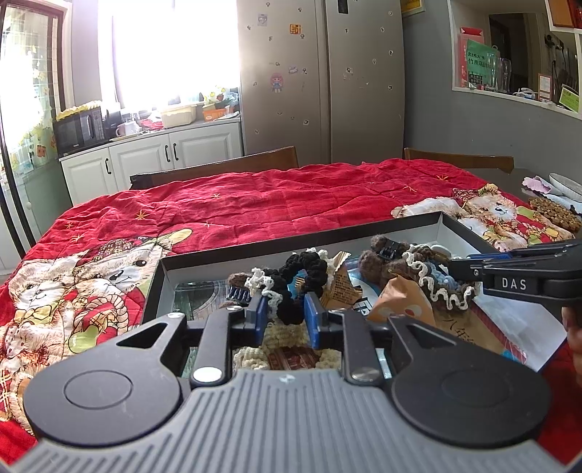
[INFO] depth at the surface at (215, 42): 5.4 ft
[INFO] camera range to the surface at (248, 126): 4.1 ft
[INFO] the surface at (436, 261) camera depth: 0.7 ft
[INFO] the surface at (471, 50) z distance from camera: 2.6 ft
